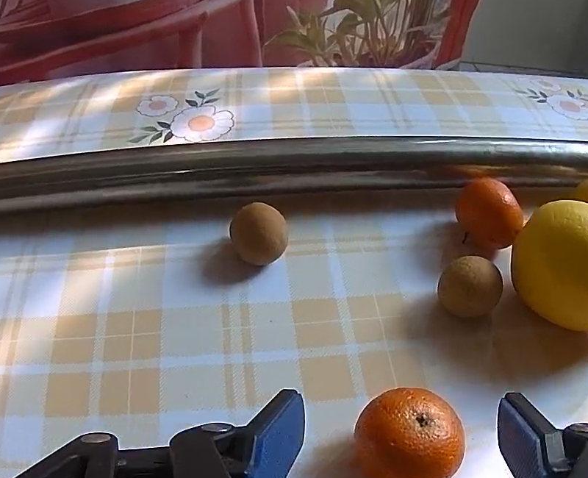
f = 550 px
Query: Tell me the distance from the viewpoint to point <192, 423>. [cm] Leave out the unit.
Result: 19.6
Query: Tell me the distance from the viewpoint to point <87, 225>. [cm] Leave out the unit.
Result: 26.5
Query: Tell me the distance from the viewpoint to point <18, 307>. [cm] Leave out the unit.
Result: 23.0
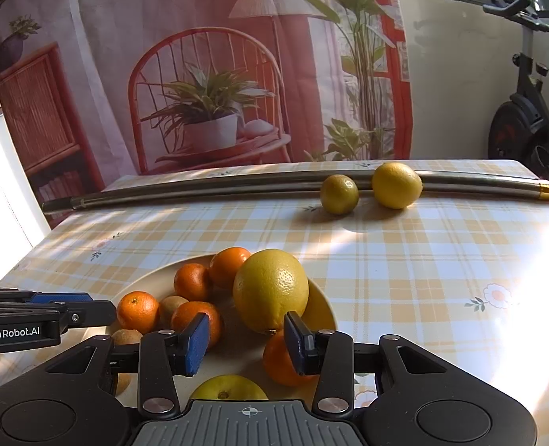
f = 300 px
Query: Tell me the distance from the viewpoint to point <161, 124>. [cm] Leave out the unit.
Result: 68.8
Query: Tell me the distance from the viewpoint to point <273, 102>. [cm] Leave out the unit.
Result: 77.5
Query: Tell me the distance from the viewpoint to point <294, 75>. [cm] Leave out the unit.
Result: 76.0
